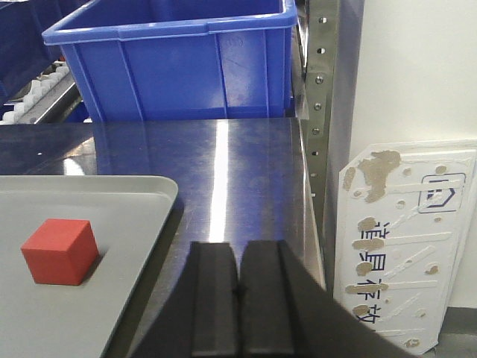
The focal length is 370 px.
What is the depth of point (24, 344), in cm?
24.2
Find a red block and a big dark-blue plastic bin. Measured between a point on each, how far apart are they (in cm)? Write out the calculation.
Red block: at (60, 253), depth ≈ 26.3 cm
Big dark-blue plastic bin: at (147, 60), depth ≈ 51.9 cm
Difference in the image plane ≈ 21.0 cm
Depth difference = 51.9 - 26.3 = 25.6 cm
Distance = √(difference in the image plane² + depth difference²) = √(21.0² + 25.6²) = 33.1 cm
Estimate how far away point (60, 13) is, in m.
0.868
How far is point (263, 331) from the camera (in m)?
0.077
